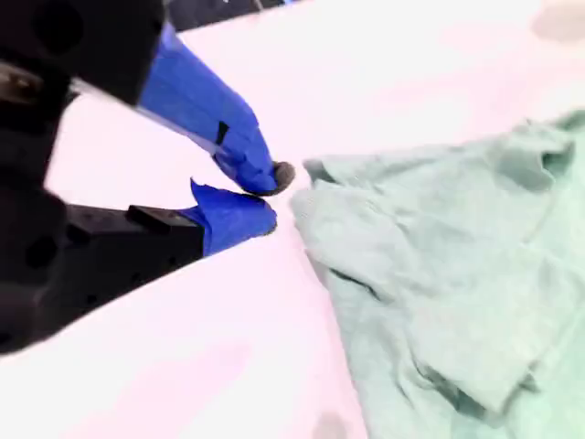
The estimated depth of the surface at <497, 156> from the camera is 0.198 m.
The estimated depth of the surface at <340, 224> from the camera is 0.211 m.
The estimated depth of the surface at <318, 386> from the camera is 0.189 m.
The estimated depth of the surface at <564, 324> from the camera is 0.148 m.
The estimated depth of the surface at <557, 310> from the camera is 0.151 m.
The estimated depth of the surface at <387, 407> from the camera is 0.147 m.
